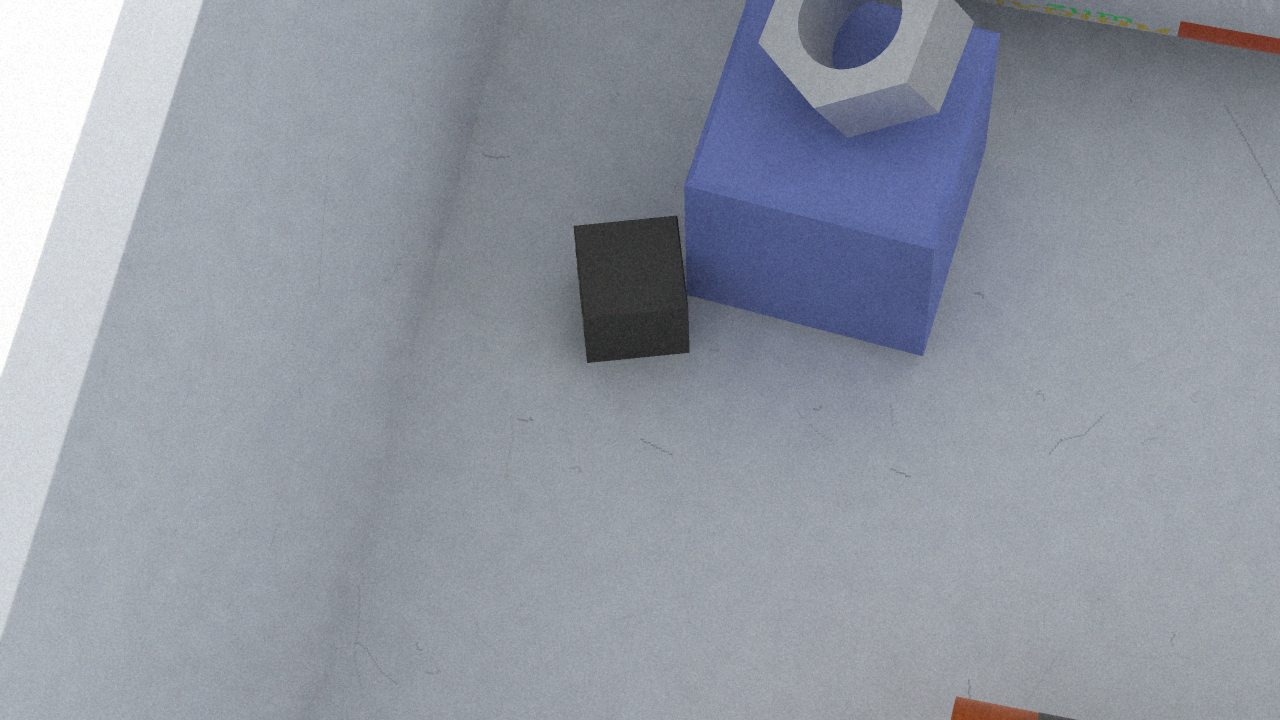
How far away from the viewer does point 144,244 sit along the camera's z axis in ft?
1.688

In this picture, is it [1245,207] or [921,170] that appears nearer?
[921,170]

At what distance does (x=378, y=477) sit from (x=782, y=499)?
0.259ft

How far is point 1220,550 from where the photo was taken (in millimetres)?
716

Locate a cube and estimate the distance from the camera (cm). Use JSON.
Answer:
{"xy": [632, 289], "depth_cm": 72.0}

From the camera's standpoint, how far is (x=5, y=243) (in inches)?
29.69

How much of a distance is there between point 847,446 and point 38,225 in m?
0.171

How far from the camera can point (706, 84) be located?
76.3 cm

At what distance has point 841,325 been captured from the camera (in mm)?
732

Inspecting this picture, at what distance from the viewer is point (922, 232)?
2.271ft

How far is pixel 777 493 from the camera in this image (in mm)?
723

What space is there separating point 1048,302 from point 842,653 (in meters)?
0.086

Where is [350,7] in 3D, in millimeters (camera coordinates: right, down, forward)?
(-48, -59, 619)

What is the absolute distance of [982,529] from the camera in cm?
71.9

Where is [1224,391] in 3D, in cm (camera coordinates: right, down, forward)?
(11.5, 0.6, 73.0)

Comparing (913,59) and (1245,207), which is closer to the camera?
(913,59)

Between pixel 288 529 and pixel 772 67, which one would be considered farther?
pixel 772 67

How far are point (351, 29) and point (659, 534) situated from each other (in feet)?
0.464
